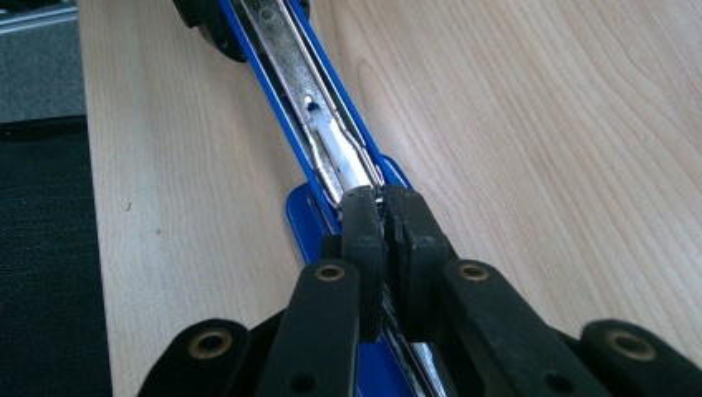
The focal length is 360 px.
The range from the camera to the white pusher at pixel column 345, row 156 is 102 mm.
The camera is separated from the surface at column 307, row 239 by 125 mm.
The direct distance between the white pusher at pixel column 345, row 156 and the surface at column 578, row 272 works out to 108 mm.
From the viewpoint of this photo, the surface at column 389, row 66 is 172 mm away.
